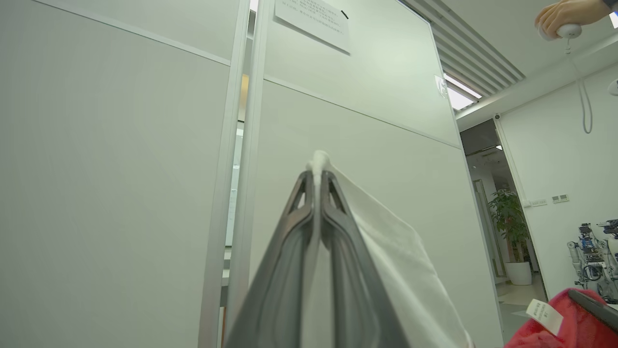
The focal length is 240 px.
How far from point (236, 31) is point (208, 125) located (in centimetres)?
27.7

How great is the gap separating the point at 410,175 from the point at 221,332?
2.188ft

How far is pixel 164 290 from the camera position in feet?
1.241

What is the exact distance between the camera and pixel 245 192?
486 mm

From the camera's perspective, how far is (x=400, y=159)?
77.1cm

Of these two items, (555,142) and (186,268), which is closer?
(186,268)

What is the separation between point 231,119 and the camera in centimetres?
51.7

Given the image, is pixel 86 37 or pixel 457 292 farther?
pixel 457 292

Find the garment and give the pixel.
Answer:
(386,241)

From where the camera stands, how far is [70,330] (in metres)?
0.307

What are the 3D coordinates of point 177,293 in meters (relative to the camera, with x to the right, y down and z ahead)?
(-0.220, 0.211, 0.386)

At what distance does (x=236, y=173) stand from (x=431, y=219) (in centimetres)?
64.7

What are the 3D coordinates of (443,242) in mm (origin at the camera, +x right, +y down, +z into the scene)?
(448, 251, 777)

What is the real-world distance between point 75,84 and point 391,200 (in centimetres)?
76.3

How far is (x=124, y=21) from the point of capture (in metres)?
0.459

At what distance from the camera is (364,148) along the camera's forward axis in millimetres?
698

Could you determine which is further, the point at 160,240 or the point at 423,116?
the point at 423,116

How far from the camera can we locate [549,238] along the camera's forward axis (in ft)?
9.534
